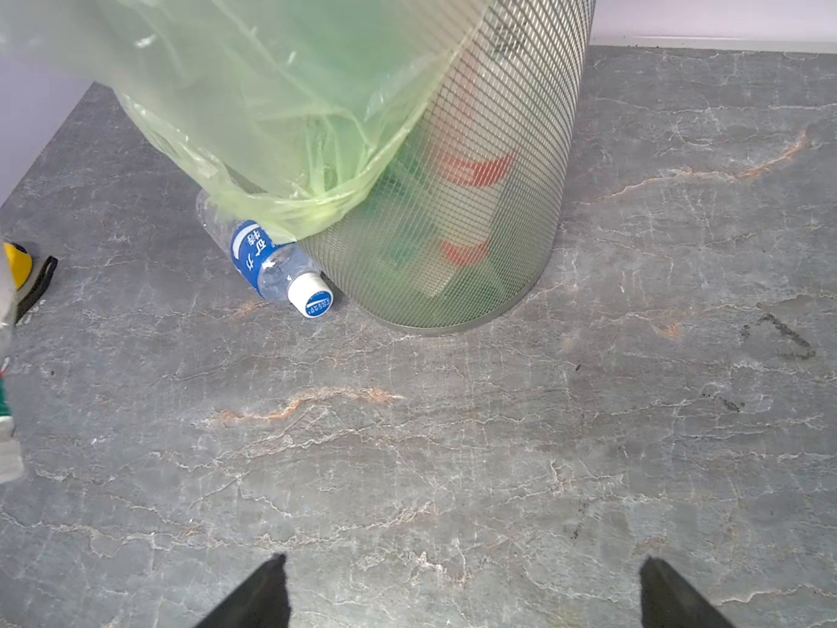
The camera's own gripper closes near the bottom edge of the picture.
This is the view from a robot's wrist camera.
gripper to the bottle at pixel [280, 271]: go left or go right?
left
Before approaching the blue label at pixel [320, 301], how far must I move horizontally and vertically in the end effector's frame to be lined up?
12.6 cm to the left, then 3.1 cm down
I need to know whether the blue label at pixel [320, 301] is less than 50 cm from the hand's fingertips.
yes
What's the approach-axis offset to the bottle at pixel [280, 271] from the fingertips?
27.3 cm
